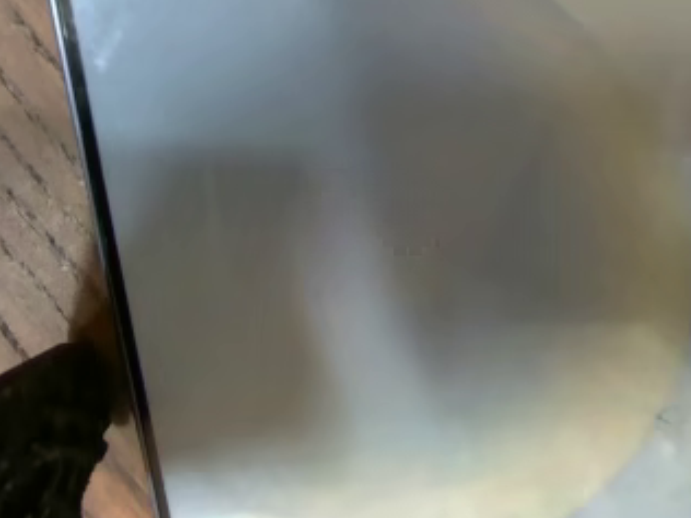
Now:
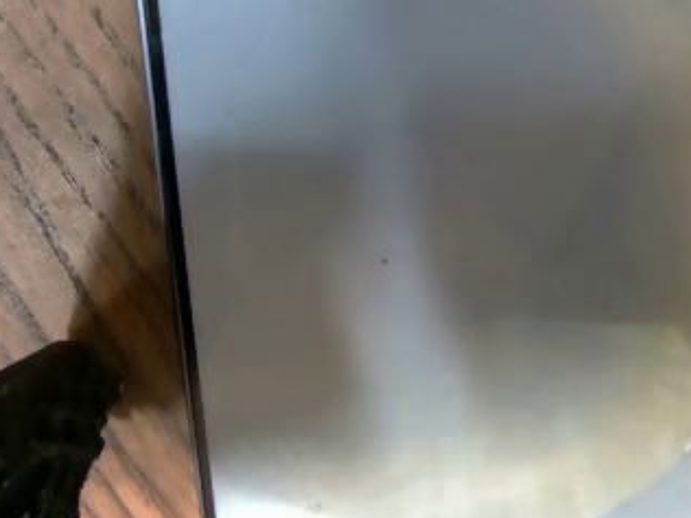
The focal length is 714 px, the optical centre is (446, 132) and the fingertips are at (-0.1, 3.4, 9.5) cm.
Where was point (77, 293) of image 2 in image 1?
[6, 342]
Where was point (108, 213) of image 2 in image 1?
[29, 262]
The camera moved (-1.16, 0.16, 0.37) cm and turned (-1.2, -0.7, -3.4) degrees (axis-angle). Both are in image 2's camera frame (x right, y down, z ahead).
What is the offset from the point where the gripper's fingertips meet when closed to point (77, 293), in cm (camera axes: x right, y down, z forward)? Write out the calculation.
In image 1: (6, 342)
Lens distortion: small
With the camera's turn undone = (6, 342) rotated by (1.2, 0.7, 3.4) degrees = (9, 299)
Disparity in x = 9 - 77 = -68 px
Pixels from centre = 9 - 446 = -437 px
Depth = (focal length * move right - pixels from centre * move ahead) / disparity = (714 * (-1.16) - (-437) * 0.37) / (-68) = (-828.24 - (-161.69)) / (-68) = -666.55 / (-68) = 9.8 cm
Right of the camera = (x - centre x) * depth / focal length = (77 - 446) * 9.8 / 714 = -5.1 cm
Down from the camera = (y - centre y) * depth / focal length = (293 - 132) * 9.8 / 714 = 2.2 cm
Offset = (right, down, depth) - fingertips = (-5.1, 2.2, 9.8) - (-0.1, 3.4, 9.5) = (-5.0, -1.2, 0.3) cm
Between the fingers? no
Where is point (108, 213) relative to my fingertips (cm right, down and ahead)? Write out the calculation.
In image 1: (29, 262)
Lens distortion: small
With the camera's turn undone = (29, 262) rotated by (1.2, 0.7, 3.4) degrees = (35, 221)
Disparity in x = 35 - 108 = -73 px
Pixels from centre = 35 - 446 = -411 px
Depth = (focal length * move right - pixels from centre * move ahead) / disparity = (714 * (-1.16) - (-411) * 0.37) / (-73) = (-828.24 - (-152.07)) / (-73) = -676.17 / (-73) = 9.3 cm
Right of the camera = (x - centre x) * depth / focal length = (108 - 446) * 9.3 / 714 = -4.4 cm
Down from the camera = (y - centre y) * depth / focal length = (213 - 132) * 9.3 / 714 = 1.1 cm
Offset = (right, down, depth) - fingertips = (-4.4, 1.1, 9.3) - (-0.1, 3.4, 9.5) = (-4.3, -2.3, -0.2) cm
Between the fingers? no
